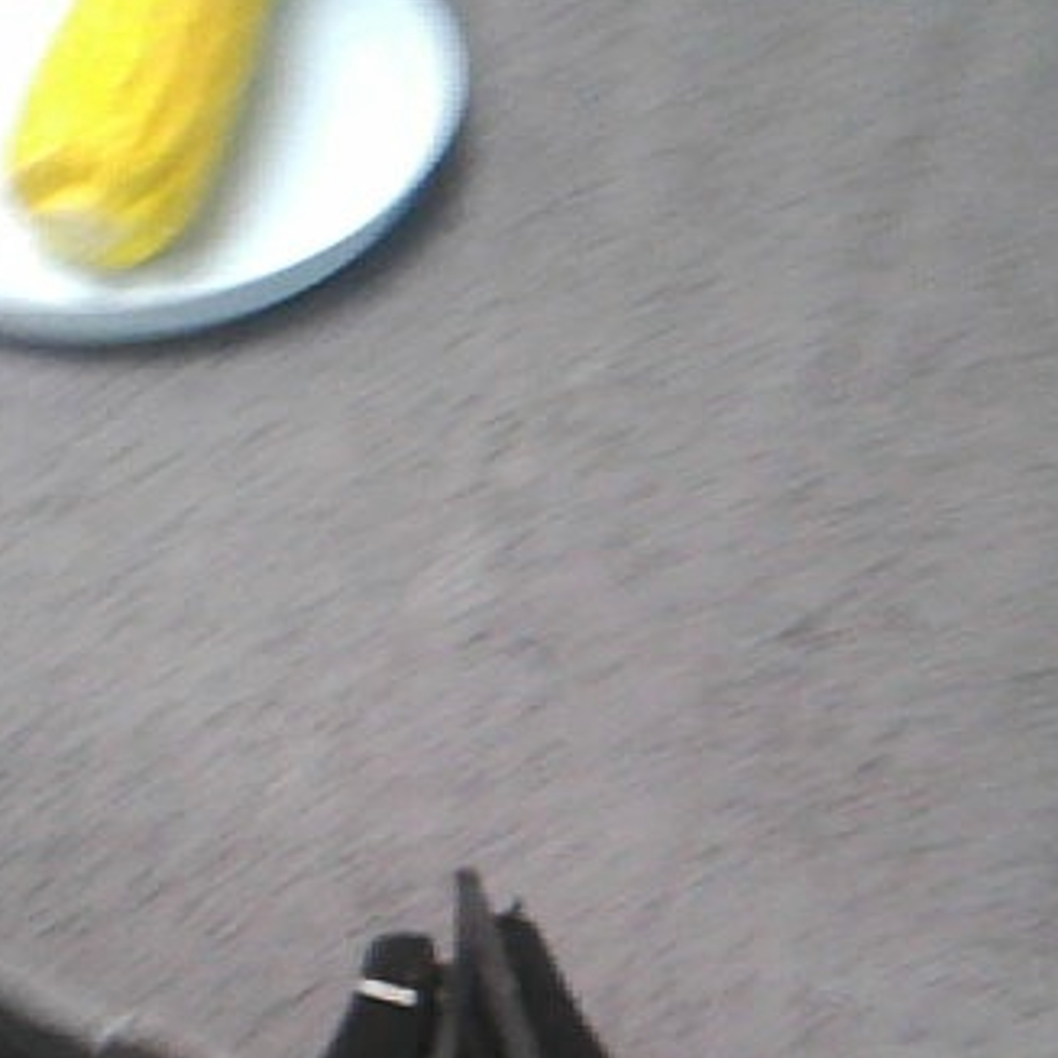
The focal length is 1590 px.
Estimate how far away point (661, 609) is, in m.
0.363
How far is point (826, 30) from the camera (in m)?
0.511
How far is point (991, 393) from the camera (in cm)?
41.2
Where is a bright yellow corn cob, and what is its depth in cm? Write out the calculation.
Pixel: (137, 88)
Edges: (59, 29), (243, 90)
Apparent span = √((243 − 59)² + (90 − 29)²) = 194 px
Real span ≈ 4.9 cm
Depth = focal length × real span / apparent span = 1590 × 4.9 / 194 = 40.2 cm
